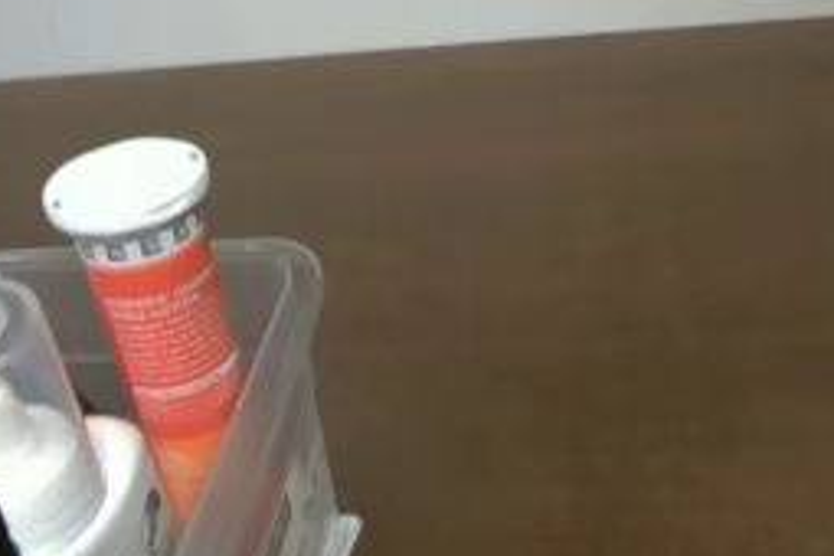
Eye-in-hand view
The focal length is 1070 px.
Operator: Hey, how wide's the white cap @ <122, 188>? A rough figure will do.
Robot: around 3 centimeters
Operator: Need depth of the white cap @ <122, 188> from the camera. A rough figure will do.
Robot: around 23 centimeters
